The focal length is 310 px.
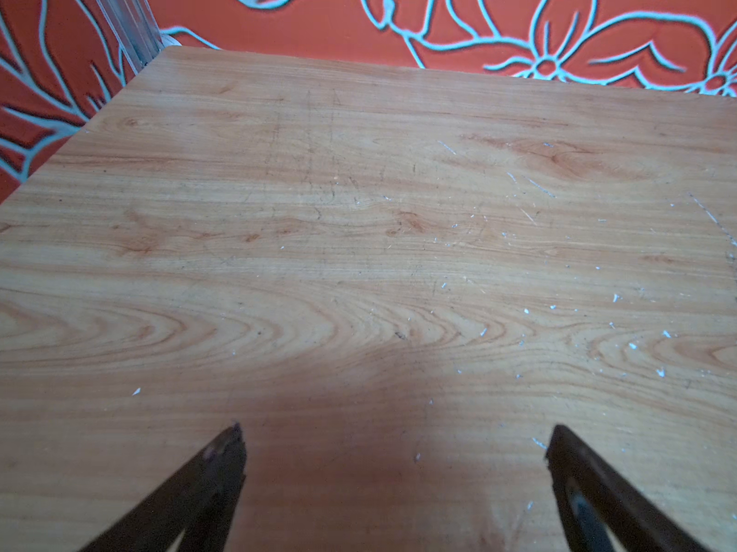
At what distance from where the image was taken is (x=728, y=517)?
131 millimetres

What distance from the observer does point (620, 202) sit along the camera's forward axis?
24.3 cm

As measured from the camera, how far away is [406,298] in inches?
7.69

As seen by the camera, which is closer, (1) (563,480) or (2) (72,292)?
(1) (563,480)

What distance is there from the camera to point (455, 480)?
14.3 cm

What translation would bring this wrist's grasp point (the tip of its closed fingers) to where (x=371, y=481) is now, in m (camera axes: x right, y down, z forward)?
(-0.006, 0.039, 0.048)

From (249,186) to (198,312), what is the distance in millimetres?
105

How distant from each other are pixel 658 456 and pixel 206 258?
27.5 cm

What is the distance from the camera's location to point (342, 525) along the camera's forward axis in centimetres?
13.6

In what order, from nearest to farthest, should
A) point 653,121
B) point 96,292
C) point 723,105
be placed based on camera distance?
1. point 96,292
2. point 653,121
3. point 723,105

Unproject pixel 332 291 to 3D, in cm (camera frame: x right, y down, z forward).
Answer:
(-2.1, 0.9, 19.9)

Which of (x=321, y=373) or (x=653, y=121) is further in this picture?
(x=653, y=121)

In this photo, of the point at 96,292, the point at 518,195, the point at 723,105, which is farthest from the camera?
the point at 723,105

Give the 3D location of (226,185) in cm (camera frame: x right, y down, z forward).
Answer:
(-11.0, -6.7, 25.3)

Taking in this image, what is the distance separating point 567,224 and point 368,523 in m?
0.227

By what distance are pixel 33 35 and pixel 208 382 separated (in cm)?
35.7

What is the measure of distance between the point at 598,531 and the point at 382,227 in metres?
0.185

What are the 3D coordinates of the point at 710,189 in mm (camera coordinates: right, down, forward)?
(310, -73, 252)

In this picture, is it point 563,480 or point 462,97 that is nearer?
point 563,480

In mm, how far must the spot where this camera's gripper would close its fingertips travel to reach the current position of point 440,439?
69

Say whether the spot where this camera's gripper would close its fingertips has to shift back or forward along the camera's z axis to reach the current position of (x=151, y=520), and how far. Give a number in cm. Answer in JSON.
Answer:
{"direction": "back", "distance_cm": 2.4}

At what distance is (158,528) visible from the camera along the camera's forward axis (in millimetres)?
70

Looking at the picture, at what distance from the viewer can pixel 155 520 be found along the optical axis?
0.071 metres

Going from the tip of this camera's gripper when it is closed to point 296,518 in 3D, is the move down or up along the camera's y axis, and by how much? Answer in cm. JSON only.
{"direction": "down", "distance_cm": 4.8}

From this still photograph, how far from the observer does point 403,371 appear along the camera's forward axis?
17.0cm

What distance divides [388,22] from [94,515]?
0.459m

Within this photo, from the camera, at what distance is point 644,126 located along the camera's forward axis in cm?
30.7
